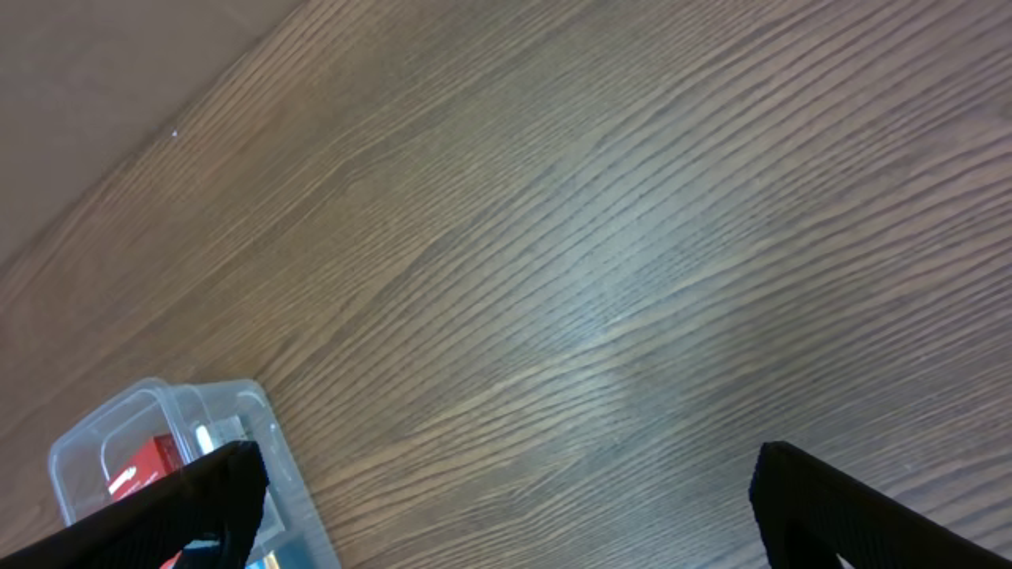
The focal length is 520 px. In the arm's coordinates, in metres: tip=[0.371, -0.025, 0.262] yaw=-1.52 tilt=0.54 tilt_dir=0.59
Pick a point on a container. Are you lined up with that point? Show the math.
Container: pixel (212, 413)
Where the gripper would land: (619, 344)
Gap right in the picture ≈ -0.298 m
Gap up in the picture ≈ -0.057 m
Picture right, in the arm's axes = (cos(yaw), sin(yaw)) = (cos(-1.52), sin(-1.52)) = (0.051, -0.999)
Picture up, in the arm's axes = (-sin(yaw), cos(yaw)) = (0.999, 0.051)
Move = gap right × picture right + gap up × picture up = -0.298 × (0.051, -0.999) + (-0.057) × (0.999, 0.051) = (-0.072, 0.295) m
New position = tip + move = (0.371, -0.025) + (-0.072, 0.295) = (0.299, 0.270) m
Distance to move = √((-0.072)² + 0.295²) = 0.304 m
Lined up (within 0.02 m)? 0.304 ≥ 0.02, so no
